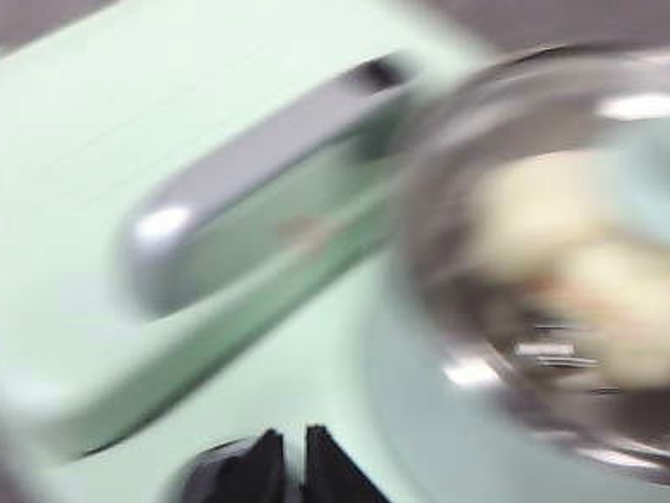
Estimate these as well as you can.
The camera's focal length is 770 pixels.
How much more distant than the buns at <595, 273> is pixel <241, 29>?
120 millimetres.
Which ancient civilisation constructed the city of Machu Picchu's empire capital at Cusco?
Cusco was the capital of the Inca Empire.
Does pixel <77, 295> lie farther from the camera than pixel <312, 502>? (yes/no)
Yes.
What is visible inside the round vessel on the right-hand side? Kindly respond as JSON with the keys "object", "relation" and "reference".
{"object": "pale rounded items", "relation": "in", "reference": "round vessel"}
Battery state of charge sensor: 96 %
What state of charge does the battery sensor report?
96 %
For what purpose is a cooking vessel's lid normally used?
Covering food and retaining heat
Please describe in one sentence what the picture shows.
The picture is a blurred close-up of a pale green object with a shiny grey handle-like bar, beside a round vessel with a transparent cover and pale, rounded items visible inside, with dark gripper tips at the lower edge.
